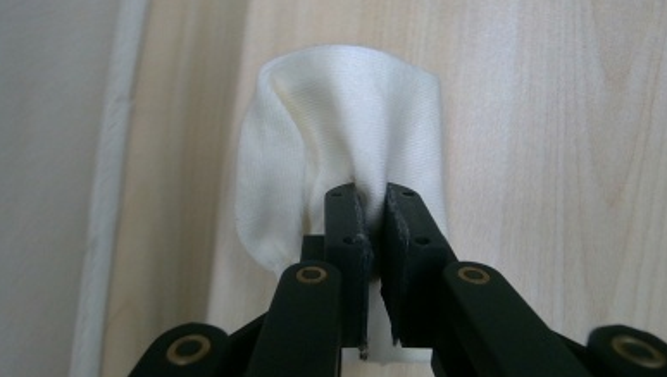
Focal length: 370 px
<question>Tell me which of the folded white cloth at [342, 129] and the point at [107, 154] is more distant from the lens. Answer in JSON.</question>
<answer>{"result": "point at [107, 154]"}</answer>
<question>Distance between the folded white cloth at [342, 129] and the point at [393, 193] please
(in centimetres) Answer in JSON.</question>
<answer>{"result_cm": 2.2}</answer>
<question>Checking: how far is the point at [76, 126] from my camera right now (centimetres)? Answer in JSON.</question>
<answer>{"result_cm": 11.8}</answer>
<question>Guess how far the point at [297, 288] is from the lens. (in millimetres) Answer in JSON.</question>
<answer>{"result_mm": 67}</answer>
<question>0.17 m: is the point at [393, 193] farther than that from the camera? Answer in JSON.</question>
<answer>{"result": false}</answer>
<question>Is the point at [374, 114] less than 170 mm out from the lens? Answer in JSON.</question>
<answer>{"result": true}</answer>
